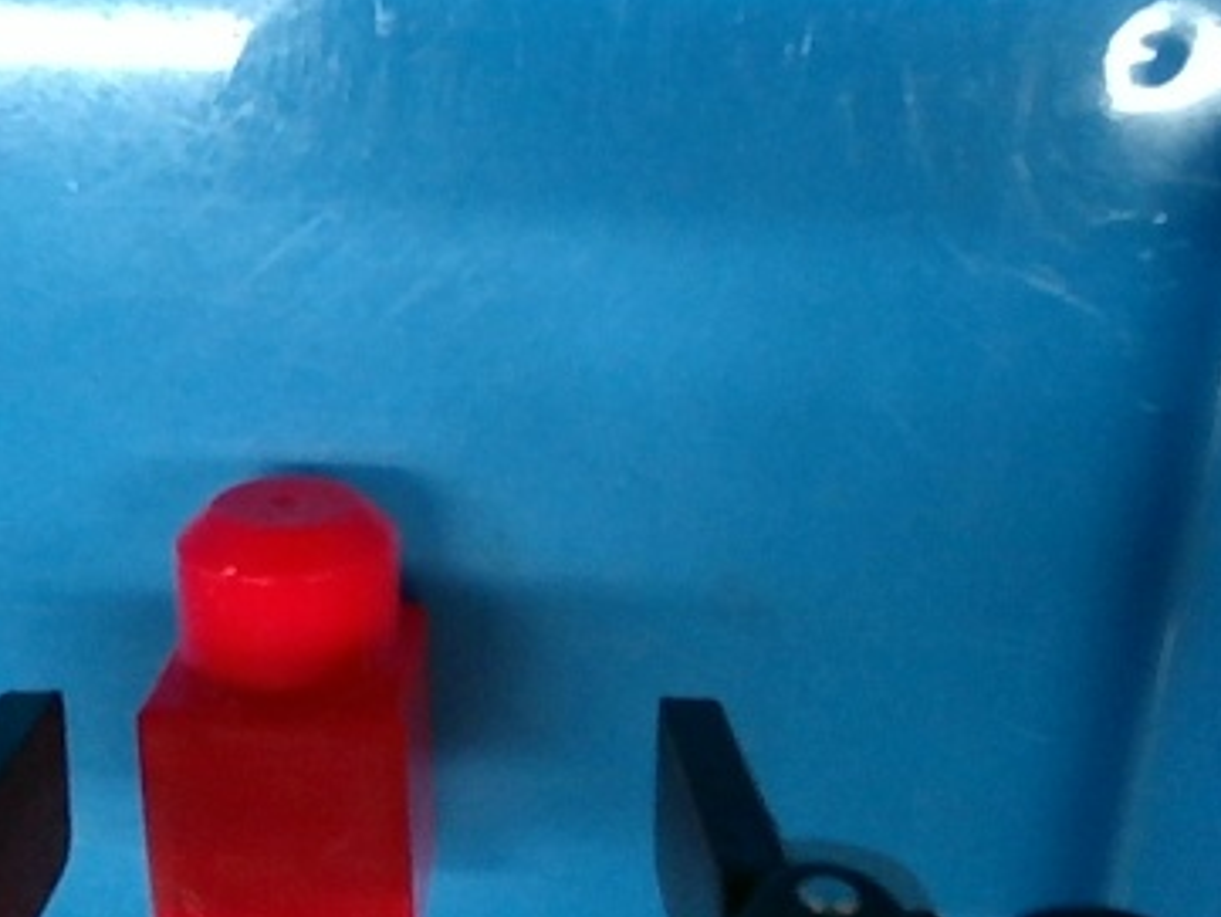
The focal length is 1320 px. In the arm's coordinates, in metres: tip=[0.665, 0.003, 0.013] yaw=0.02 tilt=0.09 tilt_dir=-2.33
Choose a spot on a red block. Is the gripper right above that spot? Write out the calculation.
Red block: at (282, 729)
Spot straight below the gripper: (357, 801)
Gap right in the picture ≈ -0.007 m
Gap up in the picture ≈ 0.018 m
Picture right, in the arm's axes = (cos(yaw), sin(yaw)) = (cos(0.02), sin(0.02)) = (1.000, 0.020)
Picture up, in the arm's axes = (-sin(yaw), cos(yaw)) = (-0.020, 1.000)
Move = gap right × picture right + gap up × picture up = -0.007 × (1.000, 0.020) + 0.018 × (-0.020, 1.000) = (-0.007, 0.018) m
Goal = tip + move = (0.665, 0.003) + (-0.007, 0.018) = (0.658, 0.021) m
Length of the move = √((-0.007)² + 0.018²) = 0.019 m
Lined up (within 0.02 m)? 0.019 < 0.02, so yes
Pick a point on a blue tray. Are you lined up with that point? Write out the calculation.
Blue tray: at (830, 123)
Spot straight below the gripper: (357, 801)
Gap right in the picture ≈ 0.059 m
Gap up in the picture ≈ 0.084 m
Picture right, in the arm's axes = (cos(yaw), sin(yaw)) = (cos(0.02), sin(0.02)) = (1.000, 0.020)
Picture up, in the arm's axes = (-sin(yaw), cos(yaw)) = (-0.020, 1.000)
Move = gap right × picture right + gap up × picture up = 0.059 × (1.000, 0.020) + 0.084 × (-0.020, 1.000) = (0.057, 0.085) m
Goal = tip + move = (0.665, 0.003) + (0.057, 0.085) = (0.722, 0.088) m
Length of the move = √(0.057² + 0.085²) = 0.102 m
Lined up (within 0.02 m)? 0.102 ≥ 0.02, so no
